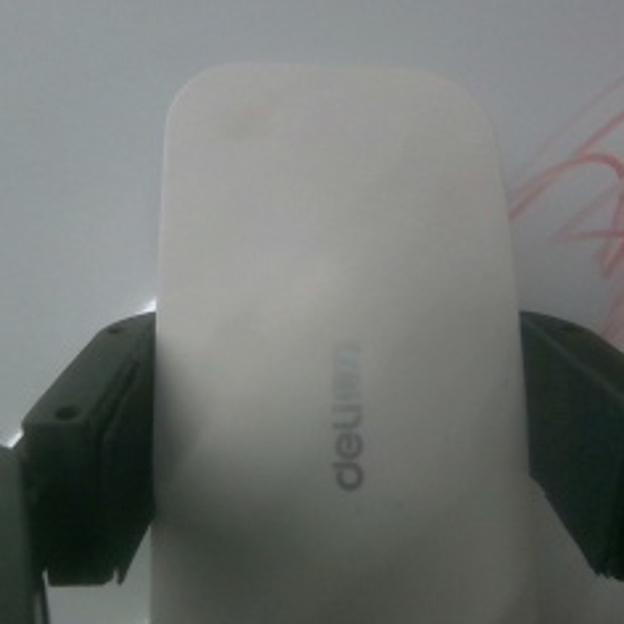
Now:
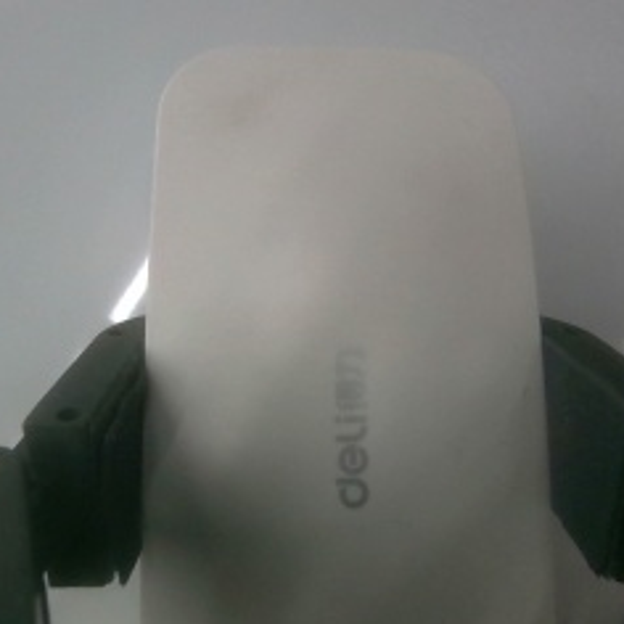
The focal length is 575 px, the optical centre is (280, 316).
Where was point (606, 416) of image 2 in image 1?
on the gripper
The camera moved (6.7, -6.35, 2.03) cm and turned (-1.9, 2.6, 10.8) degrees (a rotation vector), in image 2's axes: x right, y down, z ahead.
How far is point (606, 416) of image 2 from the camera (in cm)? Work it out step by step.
Same point in image 1: it moves with the camera, so can't triangulate
Depth by eye ≈ 7.2 cm
